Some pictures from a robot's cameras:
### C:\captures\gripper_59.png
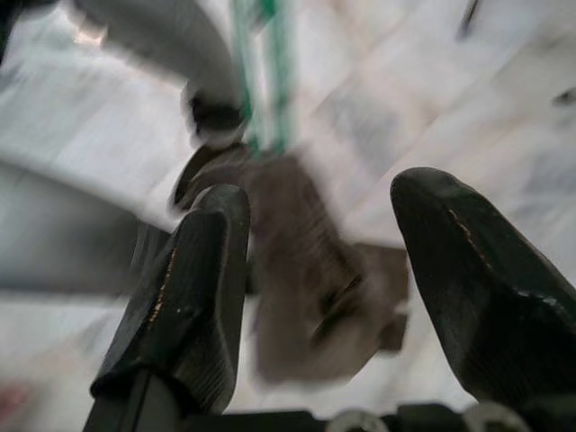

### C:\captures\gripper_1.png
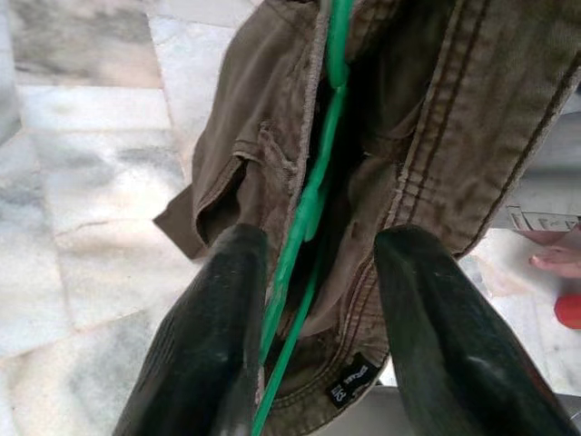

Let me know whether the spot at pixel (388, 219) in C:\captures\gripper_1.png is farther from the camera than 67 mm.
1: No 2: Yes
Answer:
2
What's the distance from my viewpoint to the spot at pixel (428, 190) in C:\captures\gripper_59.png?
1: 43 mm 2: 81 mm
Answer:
2
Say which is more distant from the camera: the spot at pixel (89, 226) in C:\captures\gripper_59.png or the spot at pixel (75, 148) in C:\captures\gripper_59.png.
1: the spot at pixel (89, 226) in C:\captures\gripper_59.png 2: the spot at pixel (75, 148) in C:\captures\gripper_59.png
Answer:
2
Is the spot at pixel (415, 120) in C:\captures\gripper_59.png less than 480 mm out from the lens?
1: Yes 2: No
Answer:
2
